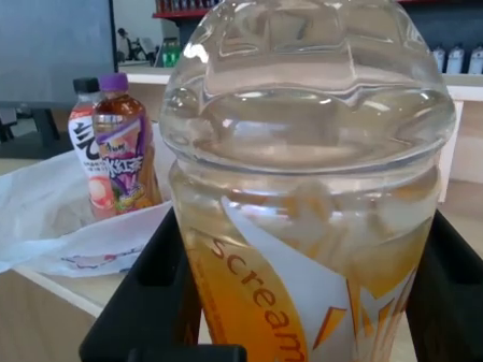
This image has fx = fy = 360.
Measuring x from the photo's centre, increasing to the left, is the white shopping bag at (19, 221)'s horizontal error negative or positive?
a) positive
b) negative
Answer: a
A vertical line starts at the photo's centre and slides sideways. To cross the bottle at (122, 128) before reaching a side edge, which way should it slide, right or left?
a) right
b) left
Answer: b
